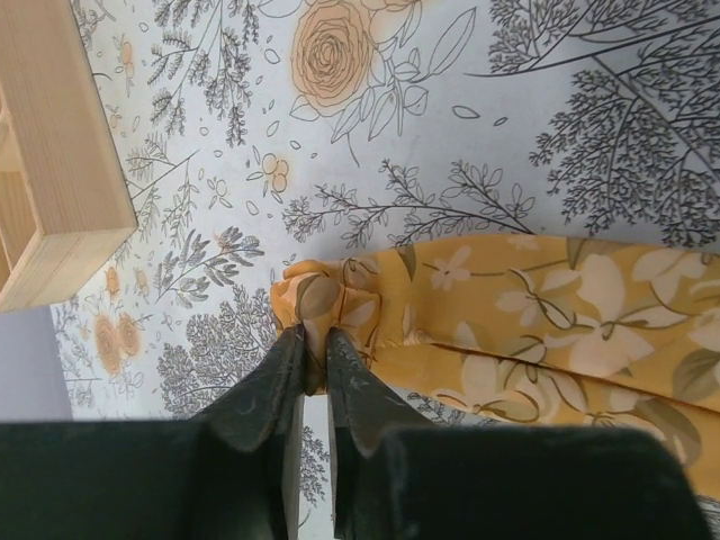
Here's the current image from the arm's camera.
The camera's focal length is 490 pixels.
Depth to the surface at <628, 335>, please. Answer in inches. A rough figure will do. 5
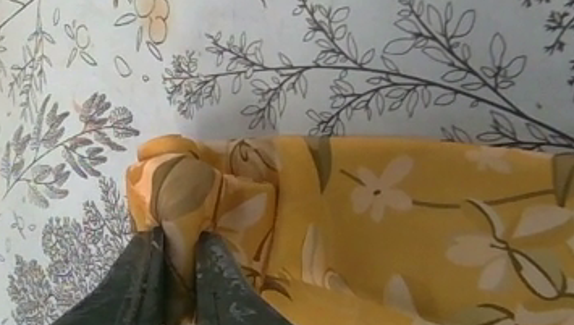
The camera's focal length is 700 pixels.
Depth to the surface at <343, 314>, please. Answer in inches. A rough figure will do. 6
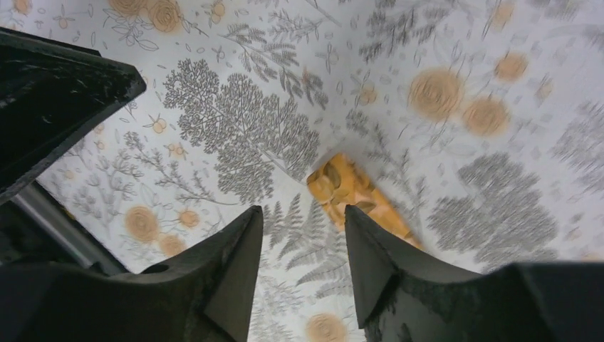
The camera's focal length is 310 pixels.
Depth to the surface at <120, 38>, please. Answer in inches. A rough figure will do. 11
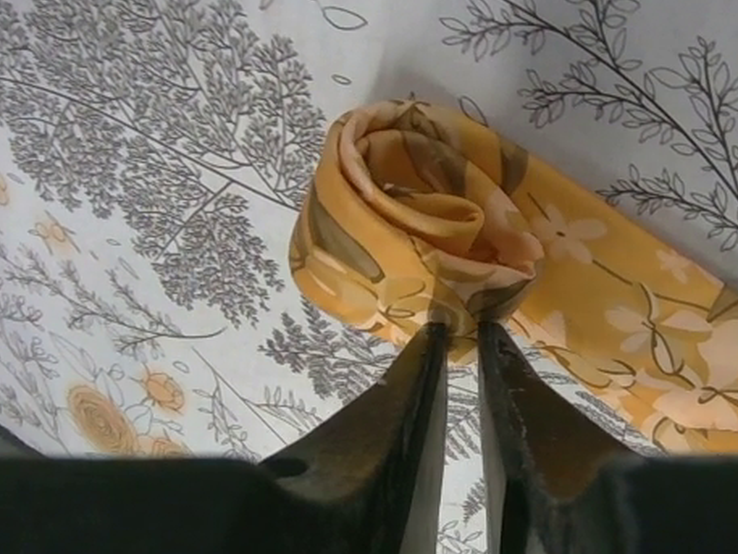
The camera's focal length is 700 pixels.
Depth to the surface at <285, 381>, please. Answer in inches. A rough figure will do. 9
